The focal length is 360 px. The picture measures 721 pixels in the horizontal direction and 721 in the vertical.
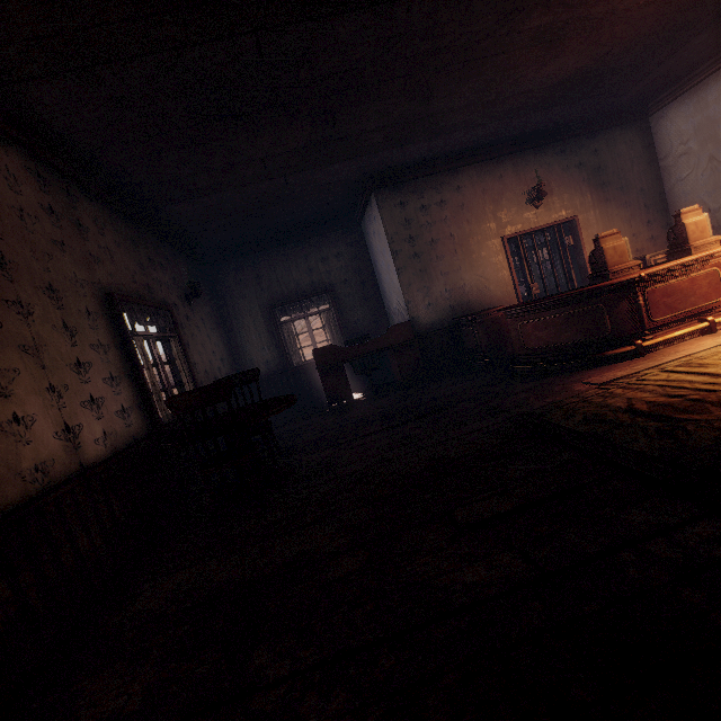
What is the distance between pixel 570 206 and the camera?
7312 mm

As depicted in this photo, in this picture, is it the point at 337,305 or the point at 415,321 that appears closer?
the point at 415,321

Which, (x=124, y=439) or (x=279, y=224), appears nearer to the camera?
(x=124, y=439)

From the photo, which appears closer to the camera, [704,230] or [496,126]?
[704,230]

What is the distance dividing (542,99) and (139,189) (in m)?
6.21

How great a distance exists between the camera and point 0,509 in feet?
6.84

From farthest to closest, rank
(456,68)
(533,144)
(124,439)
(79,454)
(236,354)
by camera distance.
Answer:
(236,354), (533,144), (456,68), (124,439), (79,454)

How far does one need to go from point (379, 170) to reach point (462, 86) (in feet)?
6.81

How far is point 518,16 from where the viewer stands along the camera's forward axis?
3.77 metres

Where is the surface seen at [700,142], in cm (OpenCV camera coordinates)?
(629, -404, 668)

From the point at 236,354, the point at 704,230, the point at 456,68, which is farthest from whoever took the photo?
the point at 236,354

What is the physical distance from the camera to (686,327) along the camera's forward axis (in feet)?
14.9

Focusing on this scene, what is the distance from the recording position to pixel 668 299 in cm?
446

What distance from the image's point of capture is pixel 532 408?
376cm

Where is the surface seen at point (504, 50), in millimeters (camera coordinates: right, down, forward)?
(1689, -3649, 4238)

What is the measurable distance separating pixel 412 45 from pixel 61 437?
4.85 metres

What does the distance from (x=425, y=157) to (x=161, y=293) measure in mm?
5081

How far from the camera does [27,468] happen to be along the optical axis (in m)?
2.34

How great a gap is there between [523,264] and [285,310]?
209 inches

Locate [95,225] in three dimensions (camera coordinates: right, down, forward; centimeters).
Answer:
(-302, -153, 411)

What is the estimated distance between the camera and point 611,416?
293 cm

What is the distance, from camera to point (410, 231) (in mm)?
6965

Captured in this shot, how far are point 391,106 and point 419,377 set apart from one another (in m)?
4.66
